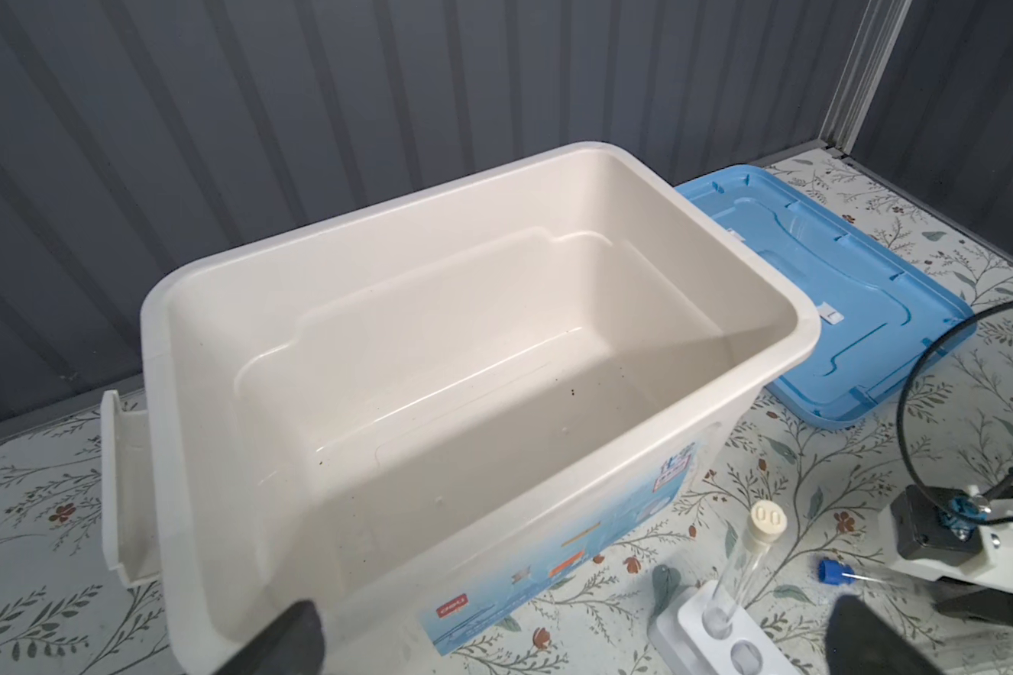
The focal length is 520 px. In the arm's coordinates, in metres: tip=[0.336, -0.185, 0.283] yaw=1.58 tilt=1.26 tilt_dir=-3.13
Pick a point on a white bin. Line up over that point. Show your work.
White bin: at (474, 192)
Where the gripper would land: below the picture
Error right in the picture ~ -0.066 m
Error up in the picture ~ 0.300 m
Picture right, in the arm's axes = (cos(yaw), sin(yaw)) = (cos(1.58), sin(1.58)) = (-0.009, 1.000)
Picture up, in the arm's axes = (-sin(yaw), cos(yaw)) = (-1.000, -0.009)
Move = error right * picture right + error up * picture up = -0.066 * (-0.009, 1.000) + 0.300 * (-1.000, -0.009) = (-0.299, -0.069) m
Goal = tip + move = (0.336, -0.185) + (-0.299, -0.069) = (0.037, -0.254) m
Distance to move = sqrt((-0.299)**2 + (-0.069)**2) = 0.307 m
Lined up already (within 0.02 m)? 0.307 >= 0.02, so no
